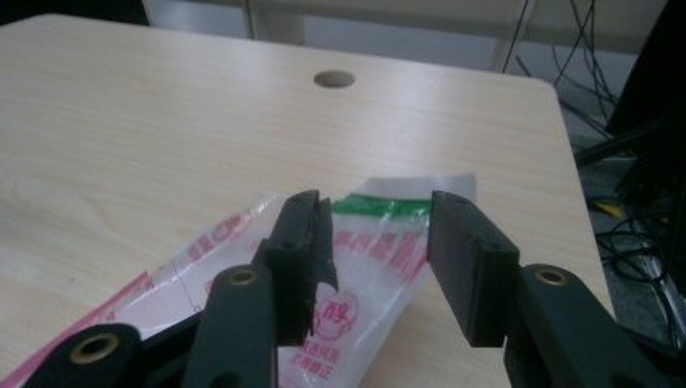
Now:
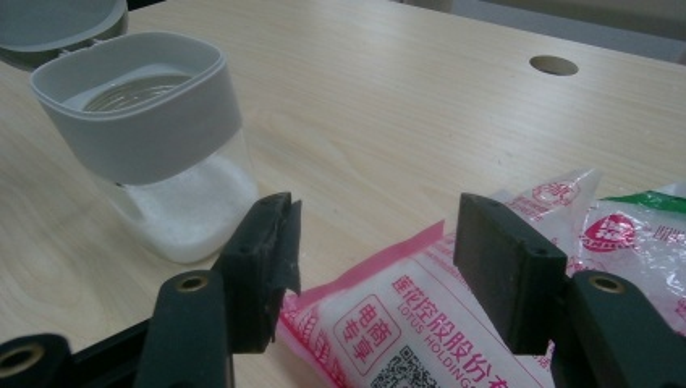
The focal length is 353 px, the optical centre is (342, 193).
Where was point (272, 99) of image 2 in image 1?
[23, 160]
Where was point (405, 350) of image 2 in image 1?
out of view
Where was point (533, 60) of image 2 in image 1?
[317, 77]
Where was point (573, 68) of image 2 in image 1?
[350, 79]
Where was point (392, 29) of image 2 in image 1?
[184, 62]
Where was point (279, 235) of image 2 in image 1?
on the gripper
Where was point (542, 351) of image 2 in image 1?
on the gripper
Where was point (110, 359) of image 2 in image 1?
on the gripper
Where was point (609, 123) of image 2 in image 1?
[371, 128]
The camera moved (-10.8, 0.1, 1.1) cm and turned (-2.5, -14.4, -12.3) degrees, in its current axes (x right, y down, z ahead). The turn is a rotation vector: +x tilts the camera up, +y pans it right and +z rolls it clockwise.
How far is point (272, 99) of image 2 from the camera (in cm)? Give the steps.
Same point in image 1: (23, 160)
Lens distortion: small
Without the rotation = (23, 160) rotated by (2.5, 14.4, 12.3) degrees = (167, 102)
Disparity in x = 167 - 272 = -105 px
Pixels from centre = 167 - 342 = -175 px
Depth = (focal length × move right - pixels from centre × move ahead) / disparity = (353 × (-10.8) - (-175) × 1.1) / (-105) = (-3812.4 - (-192.5)) / (-105) = -3619.9 / (-105) = 34.5 cm
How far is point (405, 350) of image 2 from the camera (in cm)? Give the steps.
Same point in image 1: out of view, so can't triangulate
Depth by eye ≈ 12.9 cm
